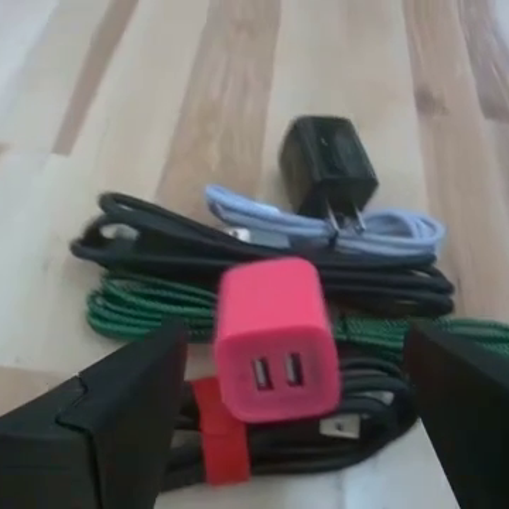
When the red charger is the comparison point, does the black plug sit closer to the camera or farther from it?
farther
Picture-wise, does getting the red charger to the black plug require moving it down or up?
up
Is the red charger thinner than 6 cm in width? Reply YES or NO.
YES
